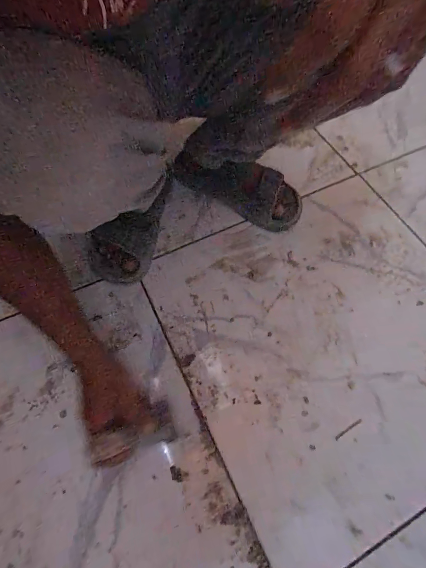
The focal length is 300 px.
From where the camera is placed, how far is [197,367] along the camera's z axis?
18.05 inches

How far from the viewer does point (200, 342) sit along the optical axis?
1.559 ft

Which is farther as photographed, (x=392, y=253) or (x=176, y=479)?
(x=392, y=253)

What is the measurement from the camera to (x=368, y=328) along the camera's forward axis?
1.609 feet

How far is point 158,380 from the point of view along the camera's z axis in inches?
17.69

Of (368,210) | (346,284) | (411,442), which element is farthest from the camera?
(368,210)

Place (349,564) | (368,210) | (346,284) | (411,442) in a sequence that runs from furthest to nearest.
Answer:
1. (368,210)
2. (346,284)
3. (411,442)
4. (349,564)

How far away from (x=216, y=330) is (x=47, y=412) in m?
0.268

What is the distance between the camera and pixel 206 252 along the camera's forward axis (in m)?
0.553

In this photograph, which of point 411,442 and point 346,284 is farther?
point 346,284

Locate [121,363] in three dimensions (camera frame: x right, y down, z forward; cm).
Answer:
(-13.8, 12.1, 45.6)

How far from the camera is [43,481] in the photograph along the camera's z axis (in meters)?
0.388

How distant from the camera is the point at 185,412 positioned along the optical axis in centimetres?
43.1

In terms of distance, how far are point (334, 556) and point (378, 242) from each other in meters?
0.478

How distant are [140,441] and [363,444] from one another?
30.9cm

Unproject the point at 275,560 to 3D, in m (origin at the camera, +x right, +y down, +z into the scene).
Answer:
(0.075, 0.331, 0.361)

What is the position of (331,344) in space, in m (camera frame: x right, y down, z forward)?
(0.188, 0.097, 0.478)

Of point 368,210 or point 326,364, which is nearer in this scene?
point 326,364

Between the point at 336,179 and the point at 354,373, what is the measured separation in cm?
40.6

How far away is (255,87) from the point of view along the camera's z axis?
357 millimetres

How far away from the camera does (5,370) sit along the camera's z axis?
1.480ft

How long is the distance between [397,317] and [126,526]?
1.627 ft

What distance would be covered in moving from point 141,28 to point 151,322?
38.3 centimetres
